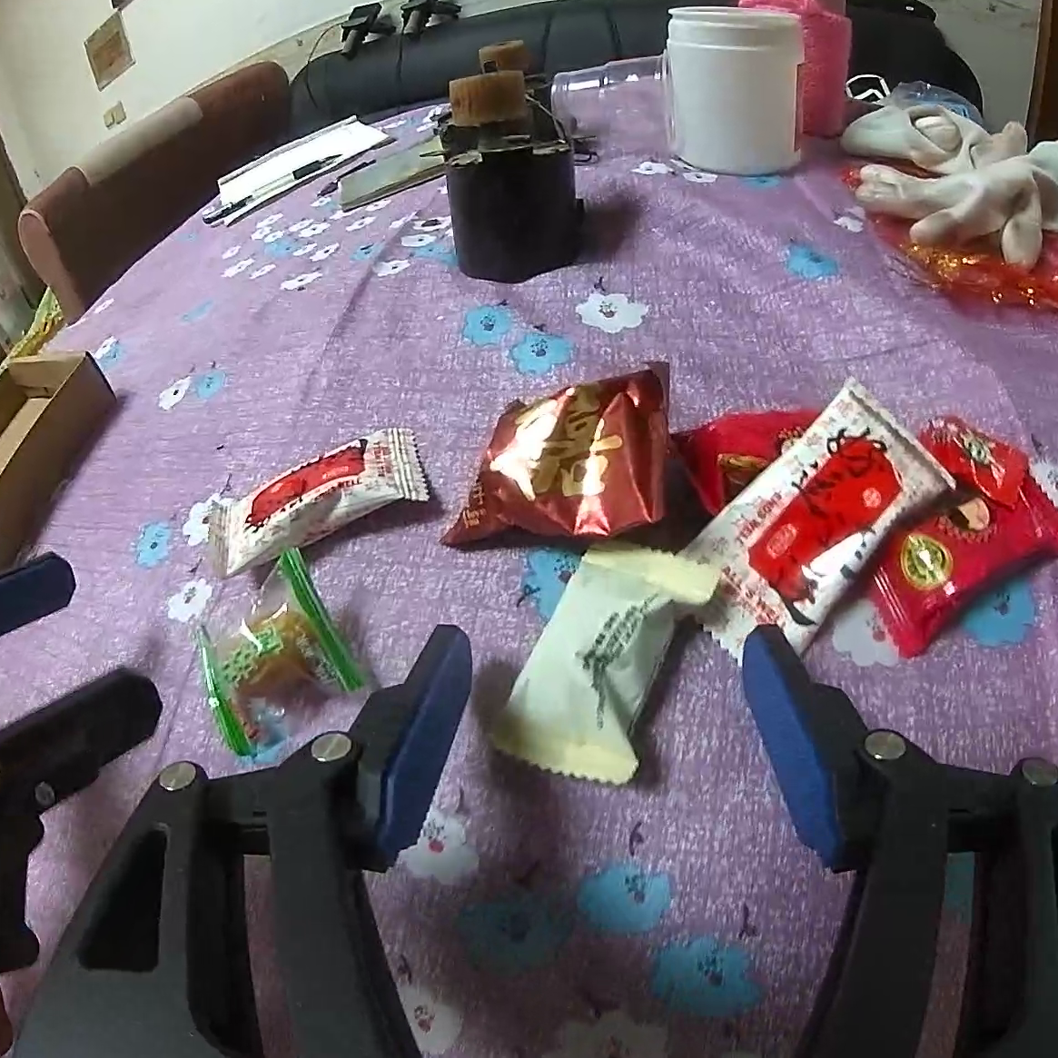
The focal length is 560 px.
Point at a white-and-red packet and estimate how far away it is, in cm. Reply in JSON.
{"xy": [321, 500], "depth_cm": 14.7}
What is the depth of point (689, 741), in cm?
11.3
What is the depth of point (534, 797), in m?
0.108
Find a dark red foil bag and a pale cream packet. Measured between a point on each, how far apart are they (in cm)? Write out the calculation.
Dark red foil bag: pixel (574, 459), depth: about 13.4 cm
Pale cream packet: pixel (611, 657), depth: about 11.1 cm
Offset across the image: about 4.3 cm
Depth offset = 13.4 - 11.1 = 2.3 cm
Straight-line distance = sqrt(offset across the image^2 + depth offset^2) = sqrt(4.3^2 + 2.3^2) = 4.9 cm
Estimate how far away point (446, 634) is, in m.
0.110
